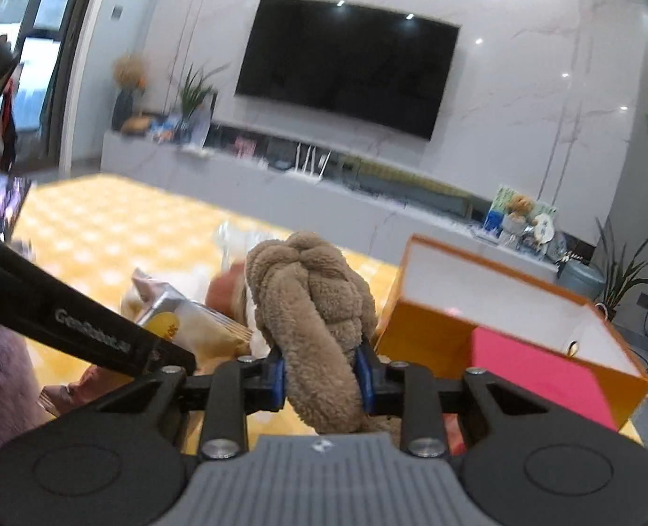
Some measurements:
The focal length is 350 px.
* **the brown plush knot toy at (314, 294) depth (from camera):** 138 mm.
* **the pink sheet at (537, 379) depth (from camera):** 201 mm.
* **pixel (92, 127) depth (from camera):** 2216 mm.
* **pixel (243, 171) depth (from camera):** 1939 mm.
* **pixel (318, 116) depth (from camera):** 1962 mm.
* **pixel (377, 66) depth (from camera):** 1679 mm.
